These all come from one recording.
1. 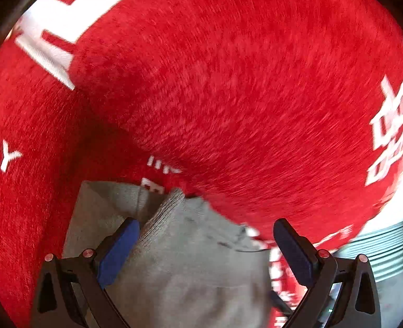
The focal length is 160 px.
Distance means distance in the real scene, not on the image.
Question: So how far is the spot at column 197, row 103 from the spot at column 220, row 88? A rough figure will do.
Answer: approx 24 millimeters

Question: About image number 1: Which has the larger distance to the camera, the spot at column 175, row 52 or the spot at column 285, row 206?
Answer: The more distant is the spot at column 285, row 206.

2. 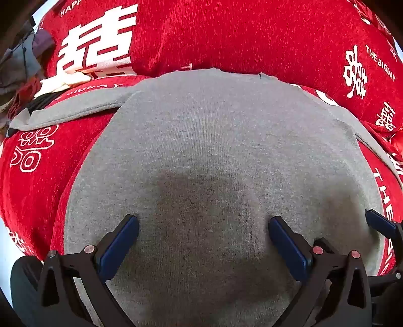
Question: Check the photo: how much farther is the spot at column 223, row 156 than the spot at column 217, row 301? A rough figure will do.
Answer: By about 66 millimeters.

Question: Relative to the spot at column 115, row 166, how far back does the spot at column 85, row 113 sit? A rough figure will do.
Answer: Around 72 millimeters deeper.

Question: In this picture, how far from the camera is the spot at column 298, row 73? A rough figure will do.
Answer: The camera is 313 millimeters from the spot at column 298, row 73.

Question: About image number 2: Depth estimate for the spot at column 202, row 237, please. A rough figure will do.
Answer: The depth is 105 millimeters.

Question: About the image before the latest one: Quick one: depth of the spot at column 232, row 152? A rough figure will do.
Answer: Somewhere near 162 millimeters.

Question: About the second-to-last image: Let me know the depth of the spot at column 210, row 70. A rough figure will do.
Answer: I'd estimate 113 millimeters.

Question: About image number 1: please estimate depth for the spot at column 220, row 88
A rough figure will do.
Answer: 123 millimeters.

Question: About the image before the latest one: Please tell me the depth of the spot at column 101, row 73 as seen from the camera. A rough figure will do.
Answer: 109 millimeters, roughly.

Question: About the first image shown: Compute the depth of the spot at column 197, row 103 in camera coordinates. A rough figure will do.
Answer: It's roughly 133 millimeters from the lens.

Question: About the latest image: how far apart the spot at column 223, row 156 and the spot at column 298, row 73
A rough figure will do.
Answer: Roughly 407 millimeters in a straight line.

